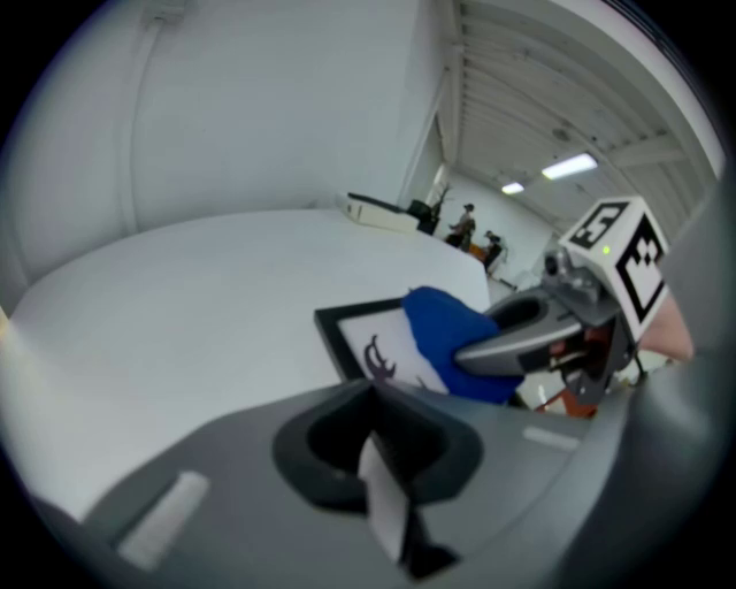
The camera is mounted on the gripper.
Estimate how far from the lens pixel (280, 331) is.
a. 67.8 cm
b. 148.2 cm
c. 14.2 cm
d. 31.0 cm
c.
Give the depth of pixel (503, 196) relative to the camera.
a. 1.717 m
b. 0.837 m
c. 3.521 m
c.
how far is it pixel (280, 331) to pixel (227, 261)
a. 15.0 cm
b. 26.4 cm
a.
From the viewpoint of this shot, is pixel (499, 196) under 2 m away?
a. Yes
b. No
b.
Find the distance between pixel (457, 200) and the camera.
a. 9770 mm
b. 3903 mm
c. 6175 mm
b.
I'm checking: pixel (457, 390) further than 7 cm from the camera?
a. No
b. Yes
b.
